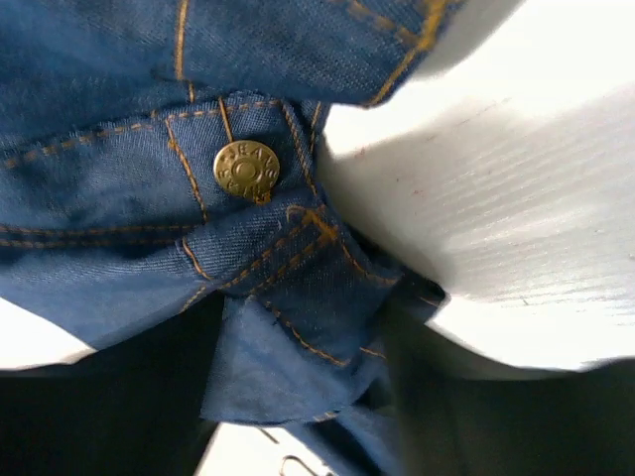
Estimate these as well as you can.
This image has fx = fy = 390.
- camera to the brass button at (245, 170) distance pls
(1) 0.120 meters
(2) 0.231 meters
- (1)
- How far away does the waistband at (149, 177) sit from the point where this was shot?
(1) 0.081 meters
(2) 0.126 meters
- (2)
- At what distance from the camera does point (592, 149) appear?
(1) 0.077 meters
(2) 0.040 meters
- (1)
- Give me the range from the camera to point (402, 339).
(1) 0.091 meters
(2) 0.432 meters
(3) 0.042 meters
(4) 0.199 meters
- (1)
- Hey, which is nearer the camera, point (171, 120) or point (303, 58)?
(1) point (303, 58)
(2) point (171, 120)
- (1)
